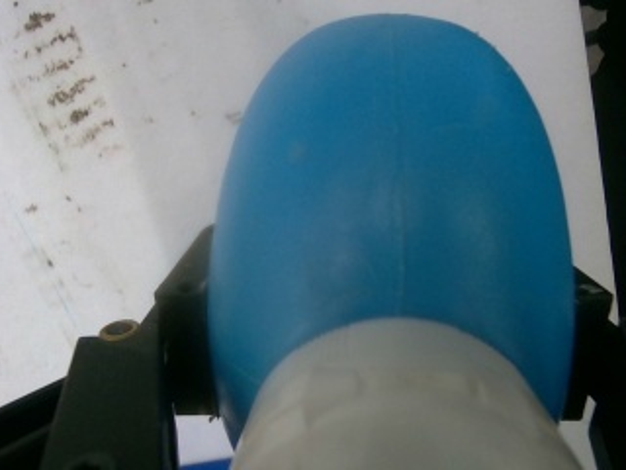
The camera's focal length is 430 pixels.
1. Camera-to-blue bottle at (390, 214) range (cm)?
6 centimetres
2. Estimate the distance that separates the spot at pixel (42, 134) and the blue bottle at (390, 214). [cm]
22 centimetres
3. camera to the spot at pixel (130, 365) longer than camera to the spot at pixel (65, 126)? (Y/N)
N
